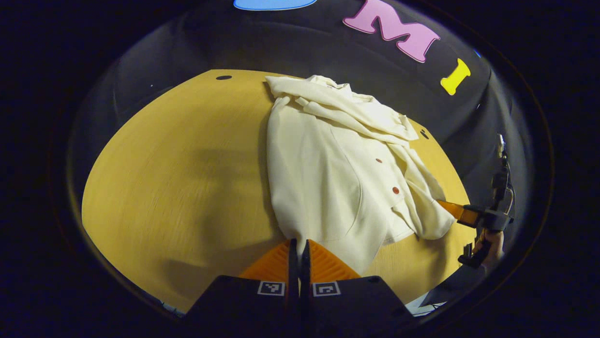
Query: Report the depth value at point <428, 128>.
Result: 607 mm
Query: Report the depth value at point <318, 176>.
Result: 210 mm
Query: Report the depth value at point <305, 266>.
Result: 93 mm
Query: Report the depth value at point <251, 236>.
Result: 142 mm
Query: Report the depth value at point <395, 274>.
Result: 134 mm
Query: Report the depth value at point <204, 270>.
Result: 101 mm
